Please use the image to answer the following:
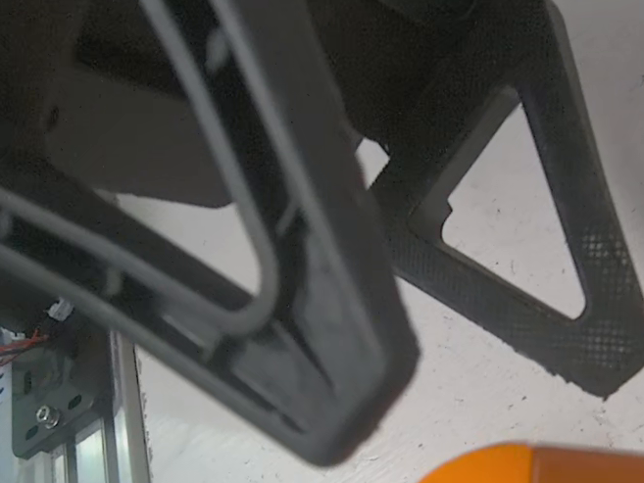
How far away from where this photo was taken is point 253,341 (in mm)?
63

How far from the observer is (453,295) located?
0.13 meters

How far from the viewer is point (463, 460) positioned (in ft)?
0.24

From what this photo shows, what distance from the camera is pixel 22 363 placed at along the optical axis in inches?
15.36

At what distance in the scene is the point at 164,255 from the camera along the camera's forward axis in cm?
6.9

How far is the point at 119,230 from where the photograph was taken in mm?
71

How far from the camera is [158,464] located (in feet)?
1.03

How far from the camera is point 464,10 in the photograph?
0.465 feet

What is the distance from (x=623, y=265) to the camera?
117 millimetres
